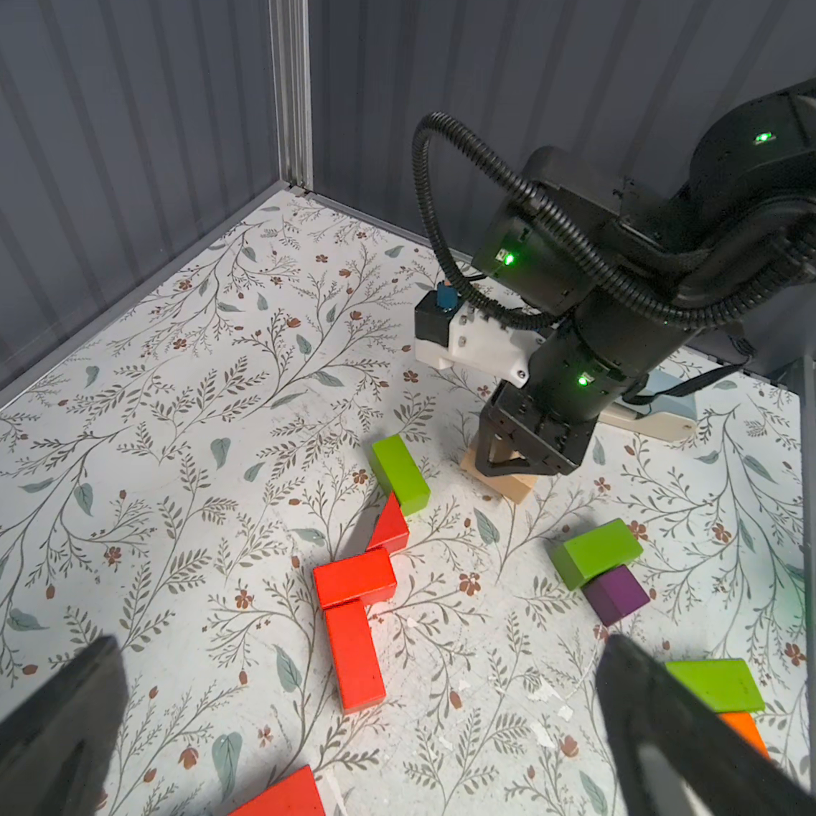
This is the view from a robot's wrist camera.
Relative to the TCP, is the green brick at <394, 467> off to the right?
yes
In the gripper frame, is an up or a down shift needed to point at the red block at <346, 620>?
down
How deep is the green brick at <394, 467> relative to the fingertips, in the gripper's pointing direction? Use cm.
28.4
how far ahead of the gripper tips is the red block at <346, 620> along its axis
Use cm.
17.4
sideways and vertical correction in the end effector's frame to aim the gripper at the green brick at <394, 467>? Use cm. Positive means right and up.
[3.1, -16.3]
